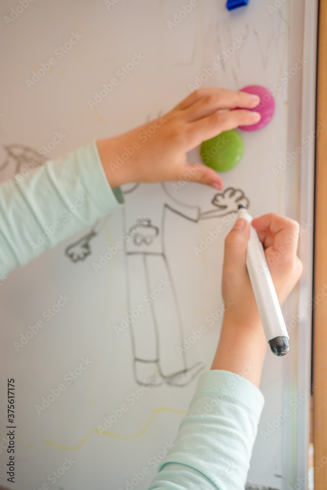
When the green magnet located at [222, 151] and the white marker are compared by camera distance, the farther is the green magnet.
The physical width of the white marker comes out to 0.016 metres.
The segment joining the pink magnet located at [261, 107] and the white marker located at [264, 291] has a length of 0.171 metres.
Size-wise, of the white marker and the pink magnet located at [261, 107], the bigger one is the white marker.
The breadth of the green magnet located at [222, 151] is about 0.041 metres.
